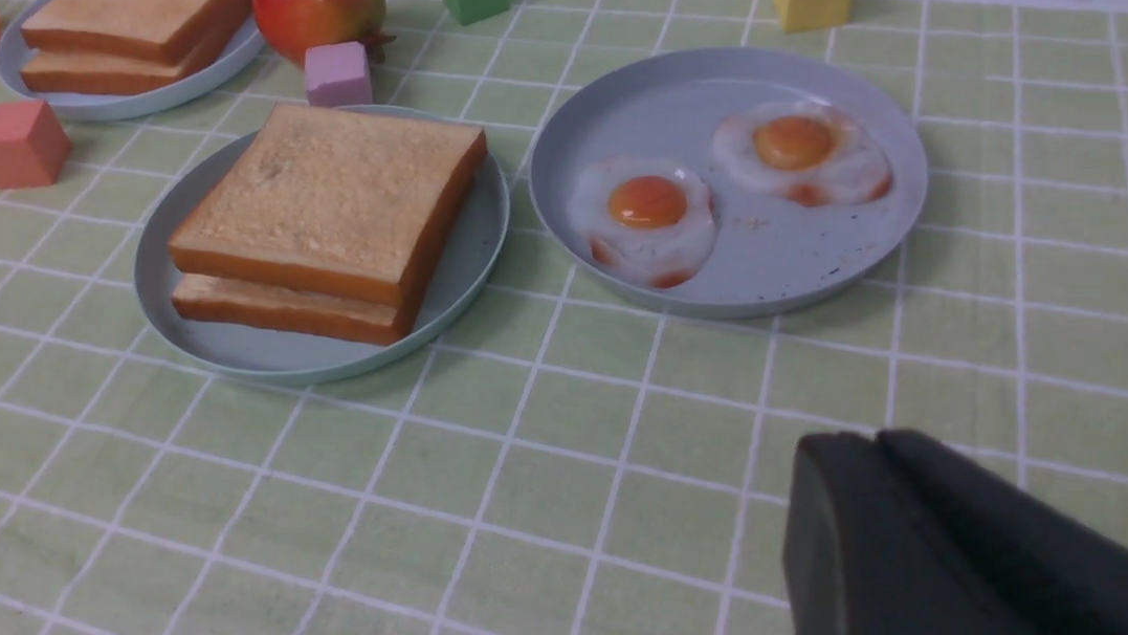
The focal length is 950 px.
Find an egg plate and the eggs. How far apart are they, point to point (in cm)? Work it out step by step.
Egg plate: at (892, 217), depth ≈ 44.4 cm
Eggs: at (646, 212), depth ≈ 45.8 cm
Gap across the image ≈ 11.2 cm
Depth gap = 45.8 - 44.4 = 1.4 cm
Distance = √(gap across the image² + depth gap²) = √(11.2² + 1.4²) = 11.3 cm
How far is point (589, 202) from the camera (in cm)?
47.4
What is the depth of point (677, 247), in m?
0.444
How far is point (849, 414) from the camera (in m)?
0.382
